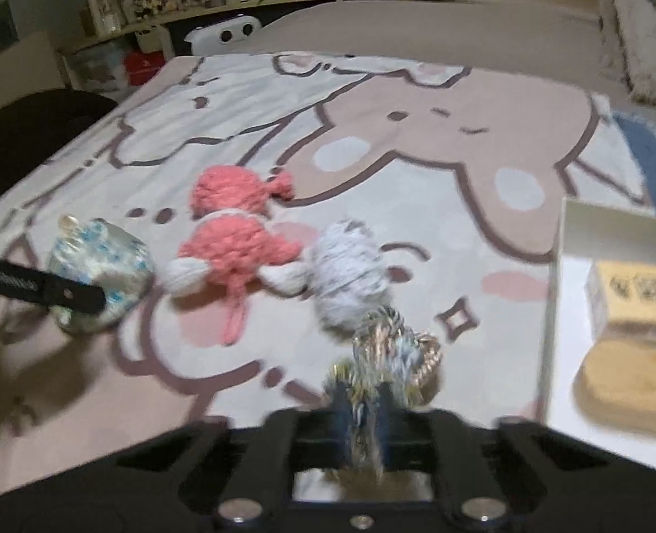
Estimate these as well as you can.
1. what is distance of point column 56, row 356 to the camera
Options: 15.6 centimeters | 25.2 centimeters
25.2 centimeters
2. Distance of point column 166, row 418 from camera < 30 centimeters?
Options: No | Yes
Yes
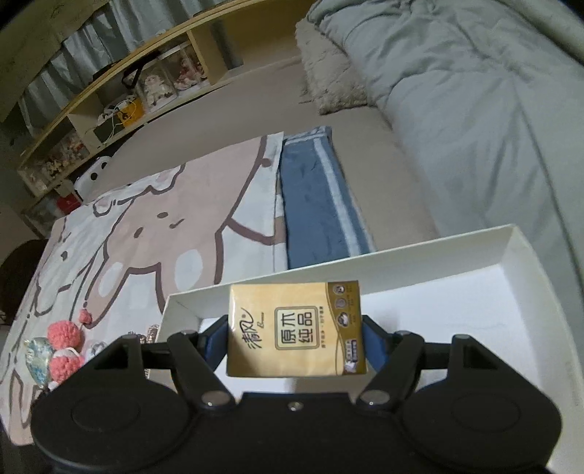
3. what is distance of point column 422, row 92 to the camera
Options: 14.2 centimeters | 28.5 centimeters
28.5 centimeters
4. Distance of point column 183, row 416 from camera < 2.5 centimeters?
Options: Yes | No
No
